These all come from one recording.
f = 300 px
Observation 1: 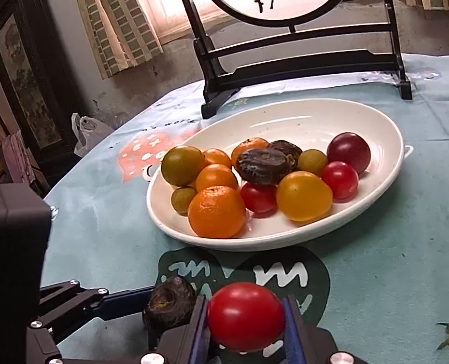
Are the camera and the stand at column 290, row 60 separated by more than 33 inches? no
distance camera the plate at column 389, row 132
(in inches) 9.9 inches
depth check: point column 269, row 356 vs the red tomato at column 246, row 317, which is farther point column 269, row 356
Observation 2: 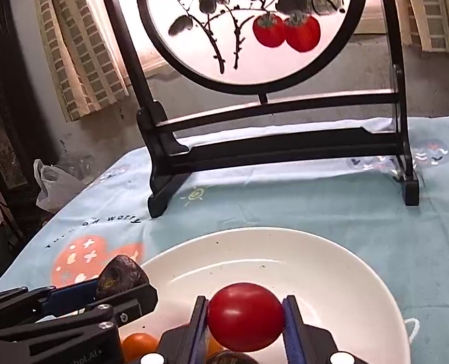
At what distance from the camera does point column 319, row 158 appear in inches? 14.8 inches
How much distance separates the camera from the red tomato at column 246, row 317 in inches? 3.9 inches
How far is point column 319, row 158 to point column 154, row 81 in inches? 36.1 inches
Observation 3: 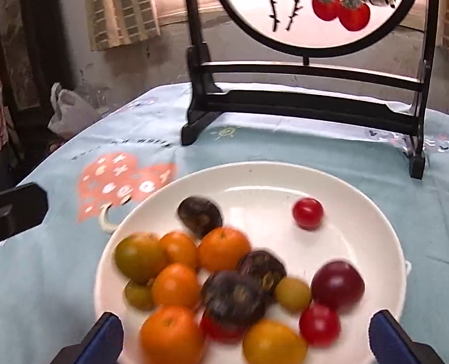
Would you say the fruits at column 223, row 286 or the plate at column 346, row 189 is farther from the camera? the plate
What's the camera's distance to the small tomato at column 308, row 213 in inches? 10.6 inches
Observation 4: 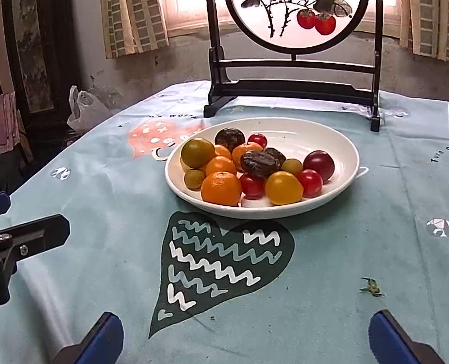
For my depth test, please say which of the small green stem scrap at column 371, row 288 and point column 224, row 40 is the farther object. point column 224, row 40
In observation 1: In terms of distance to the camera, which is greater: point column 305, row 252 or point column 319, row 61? point column 319, row 61
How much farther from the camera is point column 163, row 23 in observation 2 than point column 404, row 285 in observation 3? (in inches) 7.9 inches
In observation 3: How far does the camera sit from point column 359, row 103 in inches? 15.5 inches
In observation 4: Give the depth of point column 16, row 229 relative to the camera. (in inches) 5.1 inches
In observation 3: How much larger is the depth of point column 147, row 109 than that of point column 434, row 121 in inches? 6.5 inches
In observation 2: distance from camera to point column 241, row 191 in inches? 15.8 inches
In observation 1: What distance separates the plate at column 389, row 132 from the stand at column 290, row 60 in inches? 11.8 inches
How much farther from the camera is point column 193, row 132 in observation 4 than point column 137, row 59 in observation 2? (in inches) 6.1 inches
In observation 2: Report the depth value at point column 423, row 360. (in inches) 5.6 inches
